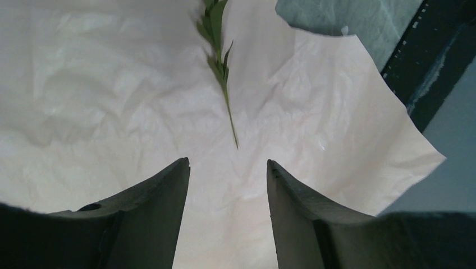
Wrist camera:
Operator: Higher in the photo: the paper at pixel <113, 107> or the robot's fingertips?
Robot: the paper at pixel <113, 107>
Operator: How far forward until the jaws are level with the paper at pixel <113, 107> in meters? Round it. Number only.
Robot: 0.09
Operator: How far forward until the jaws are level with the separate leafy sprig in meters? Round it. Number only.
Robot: 0.14
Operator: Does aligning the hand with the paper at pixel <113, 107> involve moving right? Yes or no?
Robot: no
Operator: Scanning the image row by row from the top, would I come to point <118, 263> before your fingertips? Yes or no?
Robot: no
